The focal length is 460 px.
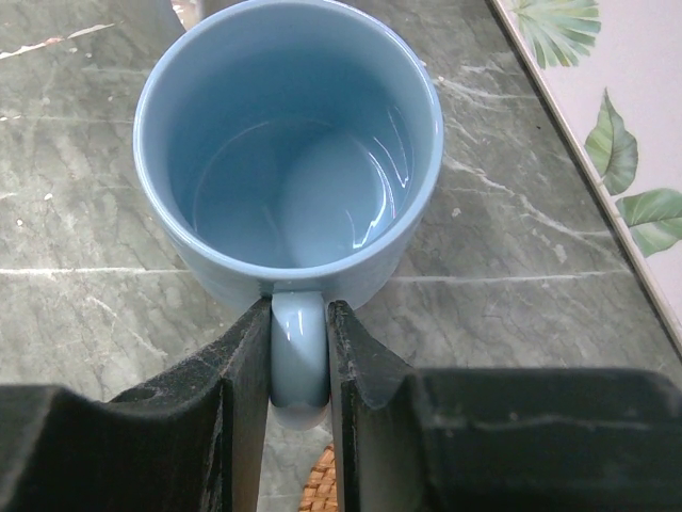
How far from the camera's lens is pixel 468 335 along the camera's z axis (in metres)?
0.218

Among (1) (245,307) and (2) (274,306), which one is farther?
(1) (245,307)

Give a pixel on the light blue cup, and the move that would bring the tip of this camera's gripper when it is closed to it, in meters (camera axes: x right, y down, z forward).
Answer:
(286, 149), offset (-0.010, -0.062, 0.042)

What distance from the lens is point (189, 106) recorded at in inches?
6.08

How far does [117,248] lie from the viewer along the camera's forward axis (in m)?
0.214

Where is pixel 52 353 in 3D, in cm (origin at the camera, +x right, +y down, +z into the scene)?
(-13.0, 4.4, 20.1)

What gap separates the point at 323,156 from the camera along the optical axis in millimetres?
192

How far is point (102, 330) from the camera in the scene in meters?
0.205

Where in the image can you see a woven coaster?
(320, 485)

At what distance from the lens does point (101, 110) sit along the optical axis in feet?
0.749

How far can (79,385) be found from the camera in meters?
0.199

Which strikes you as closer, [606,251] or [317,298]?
[317,298]

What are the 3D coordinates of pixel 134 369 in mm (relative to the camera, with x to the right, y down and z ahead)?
(-92, 51, 202)

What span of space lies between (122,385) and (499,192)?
0.201 m

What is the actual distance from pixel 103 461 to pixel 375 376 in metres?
0.053

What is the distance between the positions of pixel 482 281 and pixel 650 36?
0.167 metres

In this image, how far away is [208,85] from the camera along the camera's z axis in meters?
0.156

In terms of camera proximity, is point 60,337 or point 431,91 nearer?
point 431,91

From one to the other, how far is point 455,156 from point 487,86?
0.148ft
